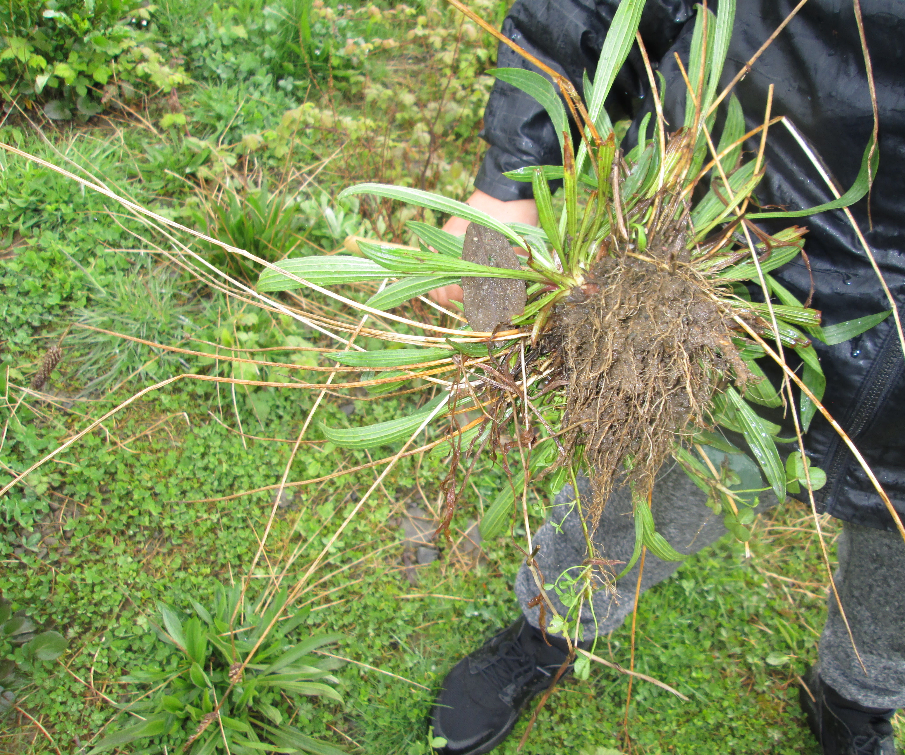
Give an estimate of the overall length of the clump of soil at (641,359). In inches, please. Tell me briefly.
The real-world length of the clump of soil at (641,359) comes to approximately 8.1 inches.
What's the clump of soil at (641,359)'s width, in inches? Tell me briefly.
For the clump of soil at (641,359), the width is 5.1 inches.
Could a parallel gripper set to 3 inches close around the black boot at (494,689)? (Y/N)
N.
